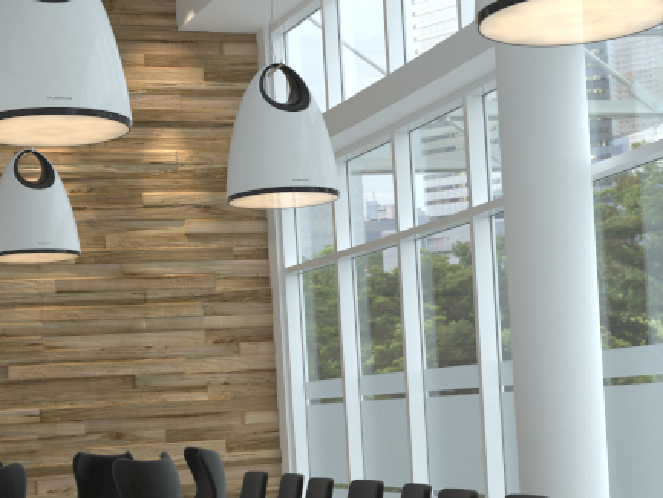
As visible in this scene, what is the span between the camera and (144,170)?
1663 cm

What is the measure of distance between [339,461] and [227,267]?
2848mm

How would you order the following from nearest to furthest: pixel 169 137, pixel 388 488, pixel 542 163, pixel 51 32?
1. pixel 51 32
2. pixel 542 163
3. pixel 388 488
4. pixel 169 137

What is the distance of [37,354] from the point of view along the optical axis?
15940 millimetres

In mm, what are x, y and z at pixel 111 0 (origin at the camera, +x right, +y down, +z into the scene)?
(-2650, -2949, 16788)

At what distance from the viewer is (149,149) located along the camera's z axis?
16.7 m

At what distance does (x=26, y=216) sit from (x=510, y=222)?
505 cm

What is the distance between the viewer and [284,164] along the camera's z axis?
10187mm

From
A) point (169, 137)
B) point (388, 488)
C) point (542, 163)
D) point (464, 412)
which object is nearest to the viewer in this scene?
point (542, 163)

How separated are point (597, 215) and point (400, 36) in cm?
413

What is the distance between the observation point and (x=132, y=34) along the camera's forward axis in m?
16.8

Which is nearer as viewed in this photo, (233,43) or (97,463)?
(97,463)

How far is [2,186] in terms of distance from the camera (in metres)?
13.1

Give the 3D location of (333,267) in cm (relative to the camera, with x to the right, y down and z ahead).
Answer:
(2, 22, 1579)

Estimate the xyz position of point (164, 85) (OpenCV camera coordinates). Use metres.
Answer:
(-2.02, -1.96, 16.81)

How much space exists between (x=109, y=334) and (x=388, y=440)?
12.7ft

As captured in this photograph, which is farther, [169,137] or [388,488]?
[169,137]

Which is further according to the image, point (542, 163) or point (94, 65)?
point (542, 163)

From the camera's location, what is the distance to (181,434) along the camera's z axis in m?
16.3

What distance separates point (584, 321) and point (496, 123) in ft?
9.70

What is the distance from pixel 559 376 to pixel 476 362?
2909 millimetres

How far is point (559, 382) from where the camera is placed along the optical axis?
9.75 metres

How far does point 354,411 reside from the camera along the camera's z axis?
15.1 m
